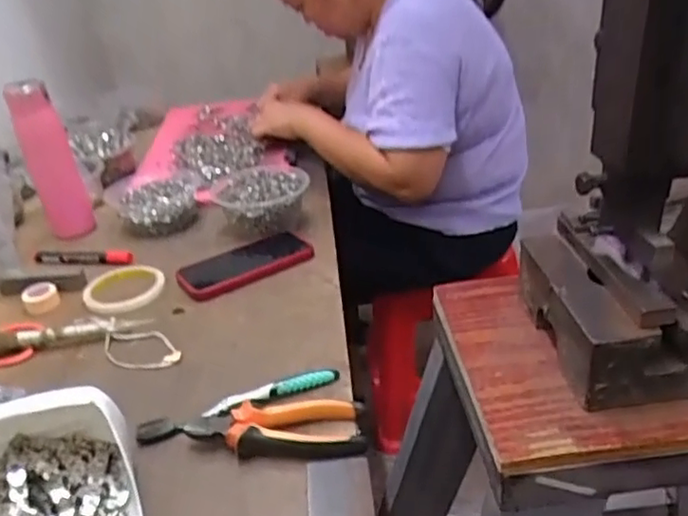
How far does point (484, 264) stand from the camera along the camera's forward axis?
4.185 feet

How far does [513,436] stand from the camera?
0.566 meters

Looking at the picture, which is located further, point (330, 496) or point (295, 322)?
point (295, 322)

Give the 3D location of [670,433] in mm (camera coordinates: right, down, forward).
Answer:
(287, 154, 551)

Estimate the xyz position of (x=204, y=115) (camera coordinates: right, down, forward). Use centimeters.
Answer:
(-30.2, -30.9, 141.1)

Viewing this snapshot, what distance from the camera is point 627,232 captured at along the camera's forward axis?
608 millimetres

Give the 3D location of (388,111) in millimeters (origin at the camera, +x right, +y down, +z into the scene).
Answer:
(72, -237, 1046)

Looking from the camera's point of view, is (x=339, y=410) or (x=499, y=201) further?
(x=499, y=201)

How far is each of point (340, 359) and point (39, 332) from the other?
0.327m

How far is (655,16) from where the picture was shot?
19.55 inches

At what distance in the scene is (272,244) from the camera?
0.891m

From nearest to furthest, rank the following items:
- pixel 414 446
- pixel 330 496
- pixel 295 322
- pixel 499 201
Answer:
pixel 330 496, pixel 295 322, pixel 414 446, pixel 499 201

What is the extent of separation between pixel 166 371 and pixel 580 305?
1.363 ft

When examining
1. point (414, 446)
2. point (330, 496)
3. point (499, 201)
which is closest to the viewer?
point (330, 496)

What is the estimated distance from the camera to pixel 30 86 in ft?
2.865

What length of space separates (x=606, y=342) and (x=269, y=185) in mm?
501

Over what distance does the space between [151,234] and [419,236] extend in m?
0.502

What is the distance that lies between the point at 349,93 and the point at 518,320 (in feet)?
2.385

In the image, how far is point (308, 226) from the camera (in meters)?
0.899

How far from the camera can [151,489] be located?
0.505 m

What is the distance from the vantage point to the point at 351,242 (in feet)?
4.098

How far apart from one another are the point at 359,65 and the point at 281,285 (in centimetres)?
60.4
